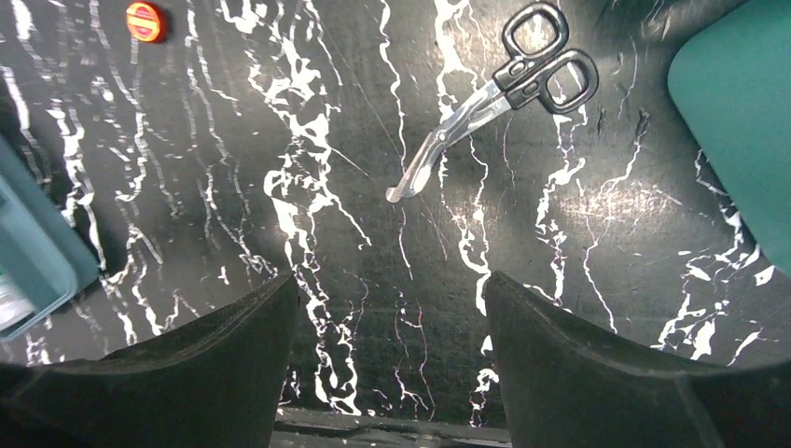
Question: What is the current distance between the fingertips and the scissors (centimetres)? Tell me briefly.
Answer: About 14.9 cm straight-line.

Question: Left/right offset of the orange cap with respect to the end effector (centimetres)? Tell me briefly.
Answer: 16.7 cm to the left, more or less.

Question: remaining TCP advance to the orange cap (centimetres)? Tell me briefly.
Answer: 20.2 cm more.

